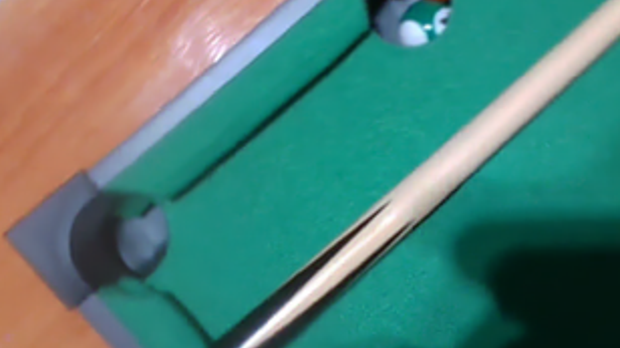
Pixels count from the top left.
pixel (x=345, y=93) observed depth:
36 cm
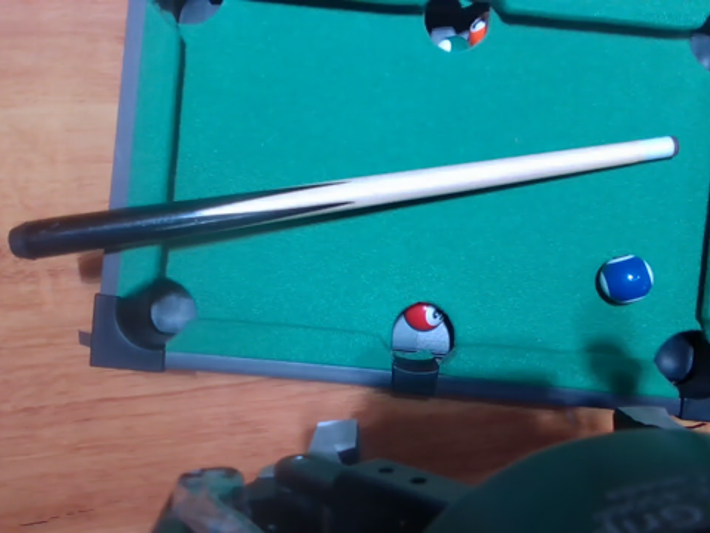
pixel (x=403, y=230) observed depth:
37 cm
